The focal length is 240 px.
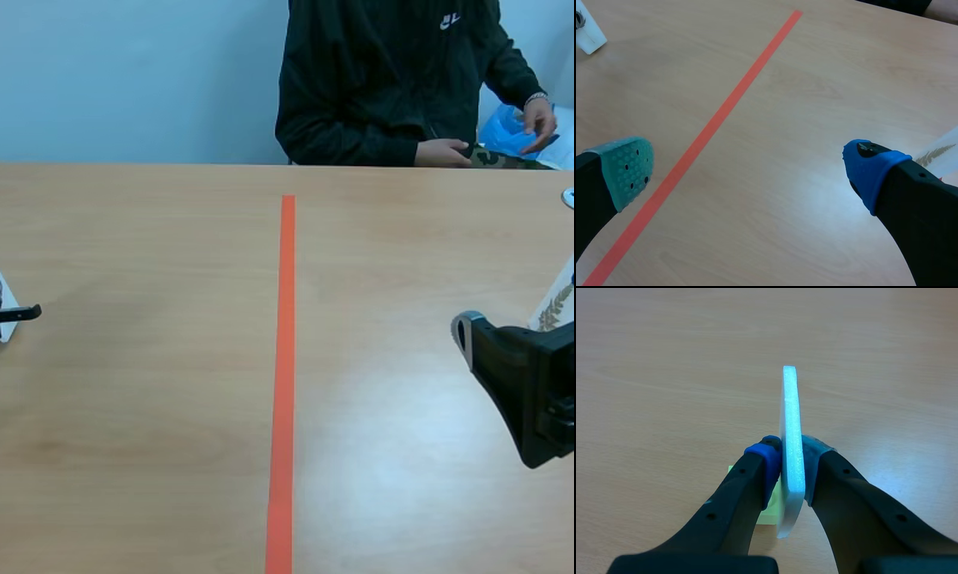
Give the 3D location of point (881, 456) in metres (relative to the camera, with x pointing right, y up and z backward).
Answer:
(0.092, -0.017, -0.191)

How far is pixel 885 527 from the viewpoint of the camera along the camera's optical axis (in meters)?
0.063

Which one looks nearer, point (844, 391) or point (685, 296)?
point (844, 391)

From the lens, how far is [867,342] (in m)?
0.275

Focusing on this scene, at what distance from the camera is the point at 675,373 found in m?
0.237

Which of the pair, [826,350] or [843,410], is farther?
[826,350]

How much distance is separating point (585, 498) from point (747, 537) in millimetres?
147

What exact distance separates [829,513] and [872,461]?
0.111 metres

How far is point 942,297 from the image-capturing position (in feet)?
1.114

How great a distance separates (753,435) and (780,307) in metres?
0.208

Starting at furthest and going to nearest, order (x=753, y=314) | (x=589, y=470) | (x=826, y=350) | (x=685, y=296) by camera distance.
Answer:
(x=685, y=296) → (x=753, y=314) → (x=826, y=350) → (x=589, y=470)

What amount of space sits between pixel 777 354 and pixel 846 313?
0.128 m

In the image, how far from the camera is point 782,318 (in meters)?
0.297

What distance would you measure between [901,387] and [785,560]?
0.199 m

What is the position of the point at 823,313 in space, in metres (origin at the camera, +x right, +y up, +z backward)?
(0.072, 0.161, -0.307)

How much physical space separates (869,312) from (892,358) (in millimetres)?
96

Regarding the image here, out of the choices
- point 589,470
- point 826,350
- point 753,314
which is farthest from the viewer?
point 753,314

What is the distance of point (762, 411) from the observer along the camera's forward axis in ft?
0.698

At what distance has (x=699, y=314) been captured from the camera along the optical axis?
297 mm

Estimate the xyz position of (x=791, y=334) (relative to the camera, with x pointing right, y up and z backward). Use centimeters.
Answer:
(2.7, 12.2, -28.0)

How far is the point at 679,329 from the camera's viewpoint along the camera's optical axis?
279mm

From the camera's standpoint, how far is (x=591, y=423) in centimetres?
20.1
